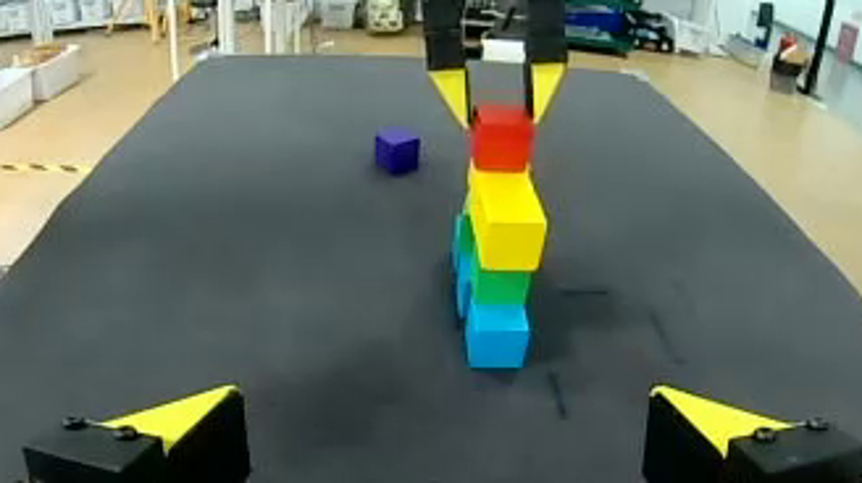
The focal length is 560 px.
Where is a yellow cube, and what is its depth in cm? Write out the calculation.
Location: (511, 227)
Endpoints: (474, 221), (545, 221)
Span in the image = 545 - 474 = 71 px
True span: about 3.5 cm
Depth = focal length * true span / span in the image = 560 * 3.5 / 71 = 27.6 cm
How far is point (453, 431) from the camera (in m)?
0.260
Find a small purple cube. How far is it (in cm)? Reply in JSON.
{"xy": [392, 143], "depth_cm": 47.7}
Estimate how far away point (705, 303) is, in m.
0.365
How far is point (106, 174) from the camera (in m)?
0.437
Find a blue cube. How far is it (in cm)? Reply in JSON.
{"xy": [498, 332], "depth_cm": 28.9}
